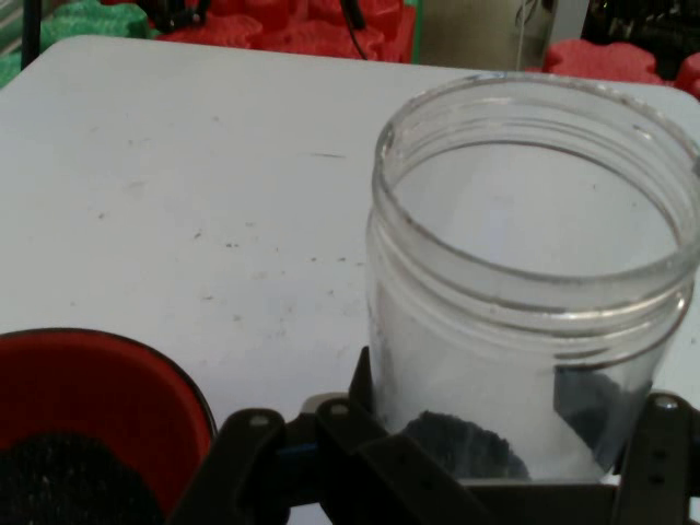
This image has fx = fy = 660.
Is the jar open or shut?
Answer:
The jar is open, with no lid on it.
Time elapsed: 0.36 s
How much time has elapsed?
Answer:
0.36 s
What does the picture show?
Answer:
A black gripper is at a clear, open-topped jar on a white table, with a red bowl of dark material nearby.
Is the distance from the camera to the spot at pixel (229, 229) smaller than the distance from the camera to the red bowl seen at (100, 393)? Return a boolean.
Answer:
false
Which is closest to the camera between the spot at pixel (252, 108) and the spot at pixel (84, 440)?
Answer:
the spot at pixel (84, 440)
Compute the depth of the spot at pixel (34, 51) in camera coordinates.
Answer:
~0.638 m
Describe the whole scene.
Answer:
A clear jar stands at a black gripper over a white tabletop marked with small dark specks. To the left is a red bowl with a dark rim, holding black, grainy-looking material. Red and green bumpy objects are visible in the background beyond the table.
